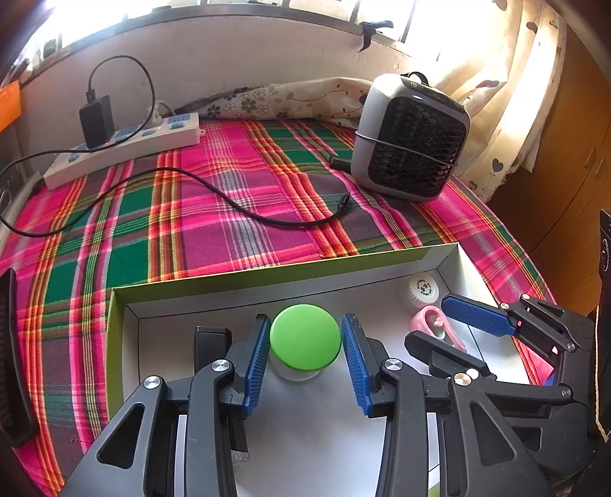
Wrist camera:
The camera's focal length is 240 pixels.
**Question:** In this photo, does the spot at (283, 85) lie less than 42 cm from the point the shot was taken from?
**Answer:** Yes.

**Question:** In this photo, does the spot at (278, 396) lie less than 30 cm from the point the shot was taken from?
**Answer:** Yes.

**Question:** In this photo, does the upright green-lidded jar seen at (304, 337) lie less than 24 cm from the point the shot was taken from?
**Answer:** Yes.

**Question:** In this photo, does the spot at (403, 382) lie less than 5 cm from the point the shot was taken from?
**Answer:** No.

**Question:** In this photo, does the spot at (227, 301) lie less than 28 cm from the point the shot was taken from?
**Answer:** Yes.

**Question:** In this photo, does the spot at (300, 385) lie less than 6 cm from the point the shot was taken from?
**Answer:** No.

